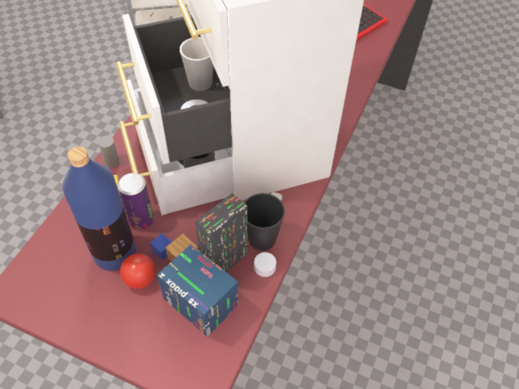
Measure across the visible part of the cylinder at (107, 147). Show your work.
Real size: about 7.6 cm
Edges: (104, 136), (114, 167)
Size in the image = sqrt((114 - 104)^2 + (167 - 136)^2) = 33 px
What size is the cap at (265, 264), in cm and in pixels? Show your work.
Real size: about 4.9 cm
Edges: (265, 252), (265, 276)
Size in the image = 276 - 252 = 24 px
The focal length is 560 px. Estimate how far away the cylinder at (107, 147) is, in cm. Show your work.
Depth = focal length * real size / size in the image = 560 * 7.6 / 33 = 129.0 cm
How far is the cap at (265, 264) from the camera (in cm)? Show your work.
Depth = focal length * real size / size in the image = 560 * 4.9 / 24 = 114.3 cm
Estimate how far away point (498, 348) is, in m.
1.945
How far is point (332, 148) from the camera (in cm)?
119.2
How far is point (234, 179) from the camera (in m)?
1.162
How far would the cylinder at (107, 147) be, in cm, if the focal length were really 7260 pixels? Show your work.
Depth = focal length * real size / size in the image = 7260 * 7.6 / 33 = 1672.0 cm
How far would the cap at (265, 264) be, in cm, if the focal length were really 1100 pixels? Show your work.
Depth = focal length * real size / size in the image = 1100 * 4.9 / 24 = 224.6 cm
